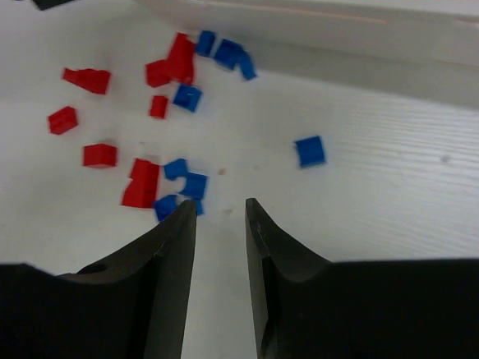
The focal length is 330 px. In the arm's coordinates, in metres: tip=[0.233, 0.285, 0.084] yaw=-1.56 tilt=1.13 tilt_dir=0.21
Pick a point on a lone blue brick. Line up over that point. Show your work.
Lone blue brick: at (310, 150)
Going straight down, the gripper lands at: (261, 213)
Offset right in the picture ≈ 0.033 m
Offset up in the picture ≈ 0.036 m
Picture right, in the arm's axes = (cos(yaw), sin(yaw)) = (cos(-1.56), sin(-1.56)) = (0.011, -1.000)
Picture up, in the arm's axes = (-sin(yaw), cos(yaw)) = (1.000, 0.011)
Move = offset right × picture right + offset up × picture up = 0.033 × (0.011, -1.000) + 0.036 × (1.000, 0.011) = (0.036, -0.033) m
New position = tip + move = (0.233, 0.285) + (0.036, -0.033) = (0.269, 0.252) m
Distance to move = √(0.036² + (-0.033)²) = 0.049 m
Lined up already (within 0.02 m)? 0.049 ≥ 0.02, so no
